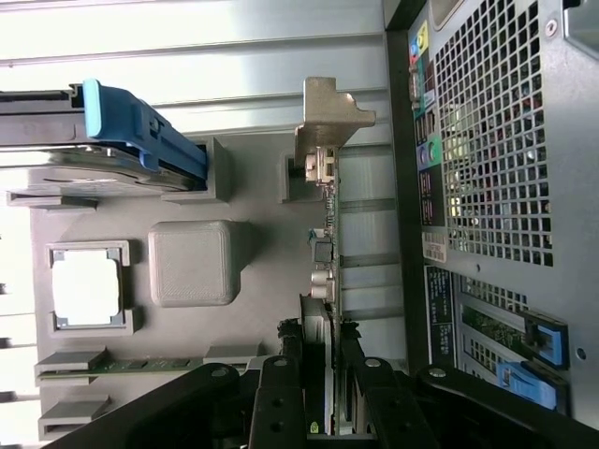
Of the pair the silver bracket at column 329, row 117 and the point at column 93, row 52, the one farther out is the point at column 93, row 52.
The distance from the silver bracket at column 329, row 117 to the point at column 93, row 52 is 23.4 cm.
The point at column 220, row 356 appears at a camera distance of 24.1 cm.
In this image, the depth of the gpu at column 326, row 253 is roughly 15.8 cm.
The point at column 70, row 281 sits 24.5 cm from the camera.
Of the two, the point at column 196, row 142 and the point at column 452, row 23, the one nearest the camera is the point at column 452, row 23.
